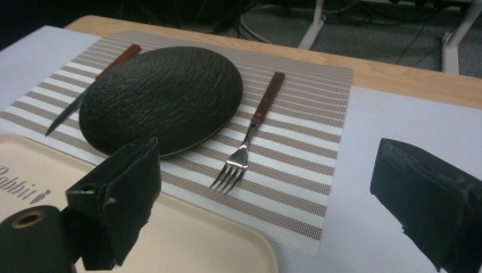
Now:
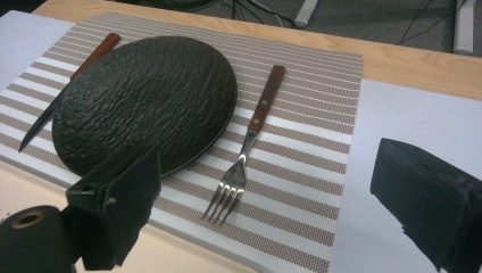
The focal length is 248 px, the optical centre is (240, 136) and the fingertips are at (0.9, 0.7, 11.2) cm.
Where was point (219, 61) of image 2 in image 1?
[228, 67]
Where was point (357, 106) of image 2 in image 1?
[347, 106]
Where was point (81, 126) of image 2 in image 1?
[104, 115]
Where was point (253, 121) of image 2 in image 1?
[256, 114]
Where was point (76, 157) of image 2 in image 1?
[99, 138]
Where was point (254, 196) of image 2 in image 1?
[255, 175]
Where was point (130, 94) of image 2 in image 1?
[148, 92]
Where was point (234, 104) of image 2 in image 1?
[239, 101]
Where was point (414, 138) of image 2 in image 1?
[397, 132]
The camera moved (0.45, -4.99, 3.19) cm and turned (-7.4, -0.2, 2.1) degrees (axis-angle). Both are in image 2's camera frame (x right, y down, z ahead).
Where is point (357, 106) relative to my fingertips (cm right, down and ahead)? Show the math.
Match in image 1: (347, 106)
Lens distortion: small
Corrected for the turn = (347, 106) rotated by (7.4, 0.2, -2.1) degrees = (349, 69)
Disparity in y = 69 − 106 = -37 px
Pixels from centre = 69 − 136 = -67 px
Depth = (focal length × move down − pixels from centre × move ahead) ÷ disparity = (248 × (-4.99) − (-67) × 3.19) ÷ (-37) = (-1237.52 − (-213.73)) ÷ (-37) = -1023.79 ÷ (-37) = 27.7 cm
Right of the camera = (x − centre x) × depth ÷ focal length = (357 − 240) × 27.7 ÷ 248 = 13.1 cm
Down from the camera = (y − centre y) × depth ÷ focal length = (106 − 136) × 27.7 ÷ 248 = -3.4 cm
Offset = (right, down, depth) − fingertips = (13.1, -3.4, 27.7) − (0.9, 0.7, 11.2) = (12.2, -4.1, 16.5) cm
Between the fingers? no
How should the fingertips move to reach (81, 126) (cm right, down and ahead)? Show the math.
Match in image 1: (104, 115)
Lens distortion: small
Corrected for the turn = (104, 115) rotated by (7.4, 0.2, -2.1) degrees = (101, 87)
Disparity in y = 87 − 126 = -39 px
Pixels from centre = 87 − 136 = -49 px
Depth = (focal length × move down − pixels from centre × move ahead) ÷ disparity = (248 × (-4.99) − (-49) × 3.19) ÷ (-39) = (-1237.52 − (-156.31)) ÷ (-39) = -1081.21 ÷ (-39) = 27.7 cm
Right of the camera ≈ -18.0 cm
Down from the camera ≈ -1.1 cm
Offset = (right, down, depth) − fingertips = (-18.0, -1.1, 27.7) − (0.9, 0.7, 11.2) = (-18.9, -1.8, 16.5) cm
Between the fingers? no
